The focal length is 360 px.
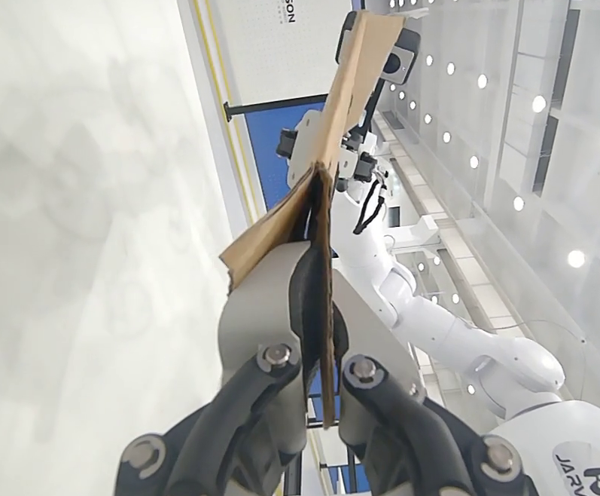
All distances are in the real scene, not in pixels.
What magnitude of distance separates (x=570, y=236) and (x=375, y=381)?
198.19 inches

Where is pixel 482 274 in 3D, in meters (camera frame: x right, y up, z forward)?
(2.958, -0.424, 5.618)

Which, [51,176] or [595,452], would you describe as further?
[595,452]

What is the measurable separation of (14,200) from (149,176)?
188 mm

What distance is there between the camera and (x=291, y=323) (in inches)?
3.86

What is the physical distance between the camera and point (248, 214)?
10.986 ft

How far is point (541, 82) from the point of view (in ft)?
13.48

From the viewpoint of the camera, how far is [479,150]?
5.57 metres

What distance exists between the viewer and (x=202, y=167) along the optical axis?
1.943ft

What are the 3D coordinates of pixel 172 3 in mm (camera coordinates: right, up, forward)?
(-178, 341, 525)

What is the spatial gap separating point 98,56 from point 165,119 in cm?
13.0

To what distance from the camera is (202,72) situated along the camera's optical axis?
8.559 ft

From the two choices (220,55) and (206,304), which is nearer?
(206,304)

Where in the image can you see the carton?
(356, 75)

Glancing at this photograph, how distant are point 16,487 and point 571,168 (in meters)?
4.97

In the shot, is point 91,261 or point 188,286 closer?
point 91,261

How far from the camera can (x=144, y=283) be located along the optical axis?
1.227ft

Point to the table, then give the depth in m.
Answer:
(13, 173), 0.230 m

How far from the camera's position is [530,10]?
4.12 m
